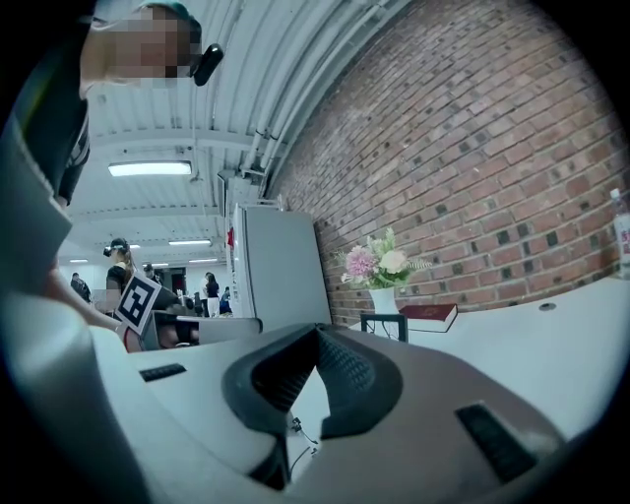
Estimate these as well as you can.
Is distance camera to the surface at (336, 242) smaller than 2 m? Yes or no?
Yes

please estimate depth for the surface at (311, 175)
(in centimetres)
124.7 cm

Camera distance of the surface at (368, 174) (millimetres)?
750 mm

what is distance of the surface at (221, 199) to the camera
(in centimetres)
236.4 cm

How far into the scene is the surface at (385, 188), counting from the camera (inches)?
26.6 in

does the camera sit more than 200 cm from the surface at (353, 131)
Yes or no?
No

